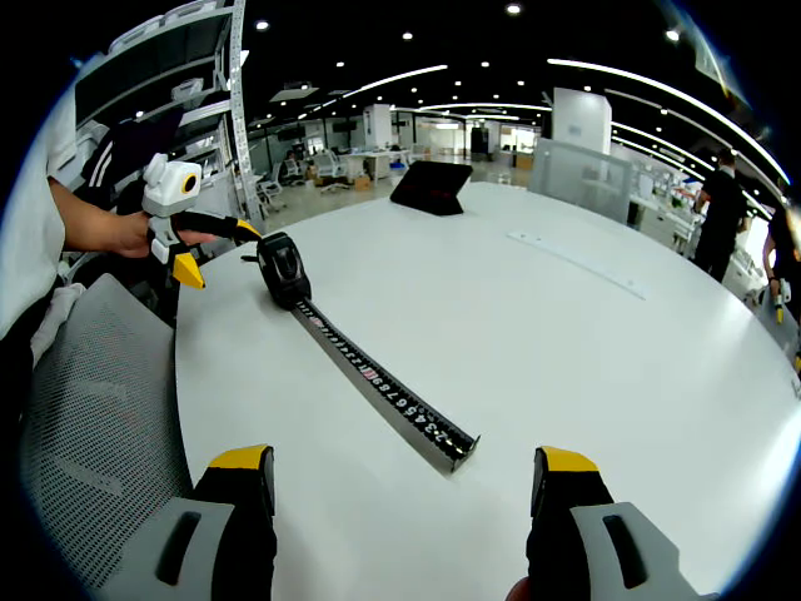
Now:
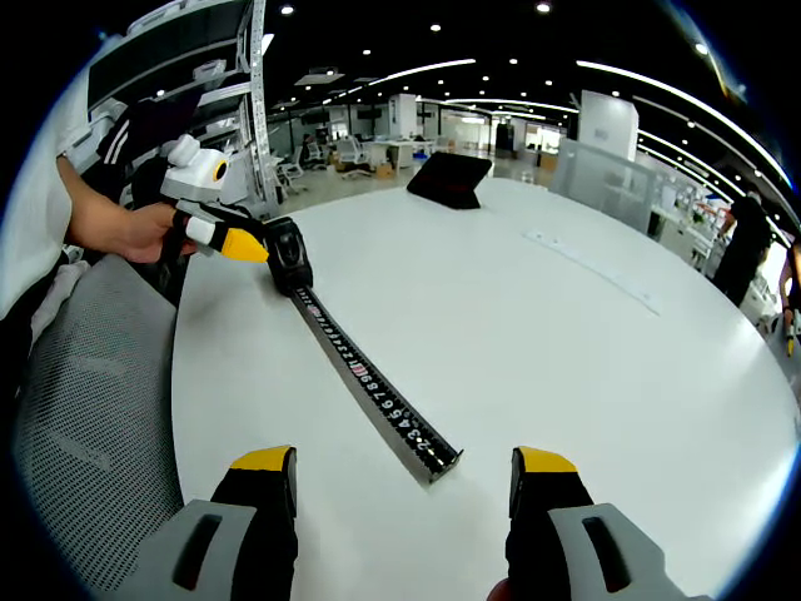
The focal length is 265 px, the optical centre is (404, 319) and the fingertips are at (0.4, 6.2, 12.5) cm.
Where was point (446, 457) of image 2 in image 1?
[463, 445]
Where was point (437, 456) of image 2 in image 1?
[455, 445]
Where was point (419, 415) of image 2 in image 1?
[434, 409]
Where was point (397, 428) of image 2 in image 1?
[414, 424]
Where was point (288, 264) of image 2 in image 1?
[286, 278]
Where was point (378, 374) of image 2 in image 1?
[388, 376]
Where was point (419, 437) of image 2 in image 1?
[436, 430]
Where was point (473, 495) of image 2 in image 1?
[492, 479]
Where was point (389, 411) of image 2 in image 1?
[404, 409]
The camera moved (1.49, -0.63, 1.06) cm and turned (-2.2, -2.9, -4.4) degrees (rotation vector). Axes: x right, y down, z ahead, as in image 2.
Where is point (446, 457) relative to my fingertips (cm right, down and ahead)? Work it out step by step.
In image 1: (463, 445)
Lens distortion: large, but it has little effect on this depth
Corrected for the turn = (463, 445) rotated by (2.2, 2.9, 4.4) degrees = (467, 439)
Disparity in x = 467 - 446 = 21 px
Pixels from centre = 467 - 404 = 63 px
Depth = (focal length * move right - pixels from centre * move ahead) / disparity = (265 * 1.49 - 63 * 1.06) / 21 = (394.85 - 66.78) / 21 = 328.07 / 21 = 15.6 cm
Right of the camera: about 2.8 cm
Down from the camera: about 9.1 cm
From the fingertips = (right, down, depth) - fingertips = (2.8, 9.1, 15.6) - (0.4, 6.2, 12.5) = (2.4, 2.9, 3.1) cm
If I closed now, would that point be between the fingertips? no
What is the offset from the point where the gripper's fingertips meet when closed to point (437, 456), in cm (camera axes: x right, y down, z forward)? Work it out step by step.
In image 1: (455, 445)
Lens distortion: small
Corrected for the turn = (455, 445) rotated by (2.2, 2.9, 4.4) degrees = (459, 438)
Disparity in x = 459 - 437 = 22 px
Pixels from centre = 459 - 404 = 55 px
Depth = (focal length * move right - pixels from centre * move ahead) / disparity = (265 * 1.49 - 55 * 1.06) / 22 = (394.85 - 58.3) / 22 = 336.55 / 22 = 15.3 cm
Right of the camera: about 2.1 cm
Down from the camera: about 8.8 cm
From the fingertips = (right, down, depth) - fingertips = (2.1, 8.8, 15.3) - (0.4, 6.2, 12.5) = (1.7, 2.6, 2.8) cm
If I closed now, would that point be between the fingertips? no
